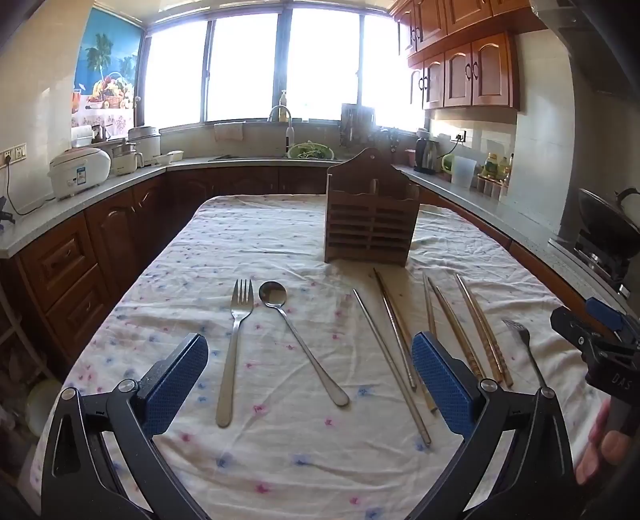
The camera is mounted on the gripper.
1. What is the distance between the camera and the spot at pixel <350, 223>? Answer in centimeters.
It's 36.5 cm away.
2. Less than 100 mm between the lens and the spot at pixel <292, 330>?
No
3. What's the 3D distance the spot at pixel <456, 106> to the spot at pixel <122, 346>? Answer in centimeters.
~166.7 cm
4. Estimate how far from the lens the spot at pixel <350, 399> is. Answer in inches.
Close to 7.3 in.
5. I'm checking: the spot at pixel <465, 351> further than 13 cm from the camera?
Yes
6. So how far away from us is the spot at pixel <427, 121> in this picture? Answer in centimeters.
It's roughly 176.3 cm from the lens.
